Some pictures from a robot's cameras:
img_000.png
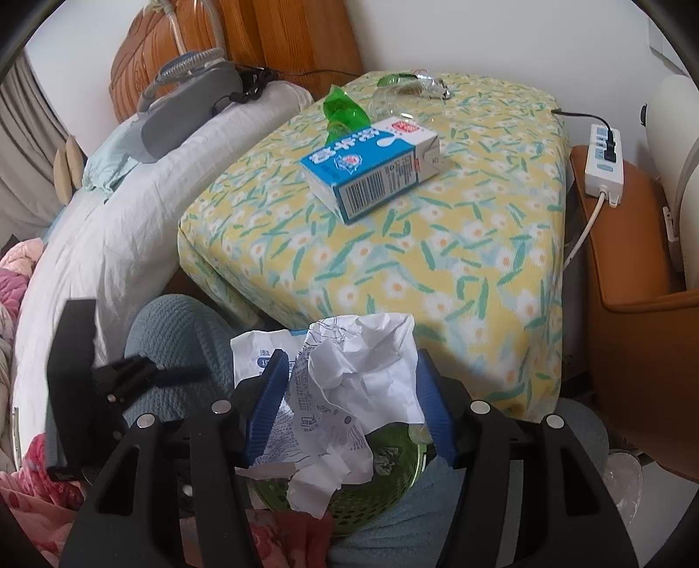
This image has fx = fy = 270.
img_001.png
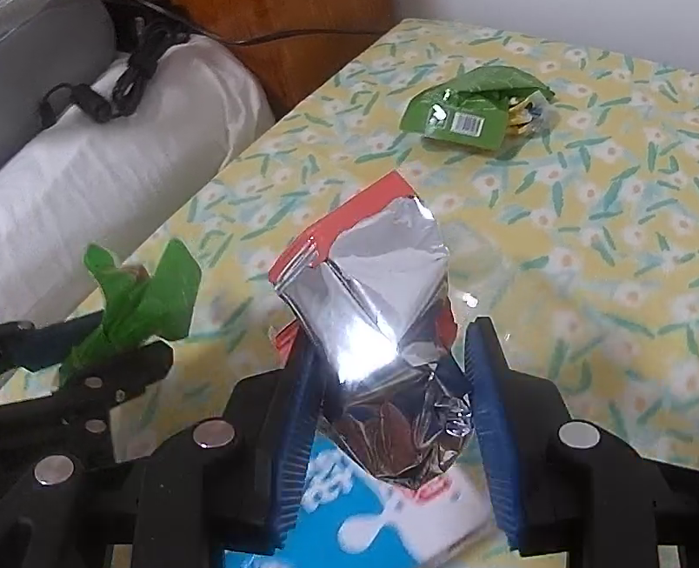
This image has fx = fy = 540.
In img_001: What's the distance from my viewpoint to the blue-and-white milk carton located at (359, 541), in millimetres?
174
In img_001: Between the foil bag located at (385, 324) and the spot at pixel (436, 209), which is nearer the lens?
foil bag located at (385, 324)
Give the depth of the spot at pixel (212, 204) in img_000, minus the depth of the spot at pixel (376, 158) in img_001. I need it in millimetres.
-68
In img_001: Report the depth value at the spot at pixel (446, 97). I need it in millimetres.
325
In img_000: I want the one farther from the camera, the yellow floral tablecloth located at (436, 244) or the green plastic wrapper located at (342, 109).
green plastic wrapper
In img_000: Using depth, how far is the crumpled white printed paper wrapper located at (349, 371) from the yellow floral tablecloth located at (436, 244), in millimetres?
110
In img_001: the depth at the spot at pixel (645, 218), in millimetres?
272
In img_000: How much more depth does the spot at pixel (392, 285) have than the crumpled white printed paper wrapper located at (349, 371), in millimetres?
52
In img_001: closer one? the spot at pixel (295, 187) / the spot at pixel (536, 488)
spot at pixel (536, 488)
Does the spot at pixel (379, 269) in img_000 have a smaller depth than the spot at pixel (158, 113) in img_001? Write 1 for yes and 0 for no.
1
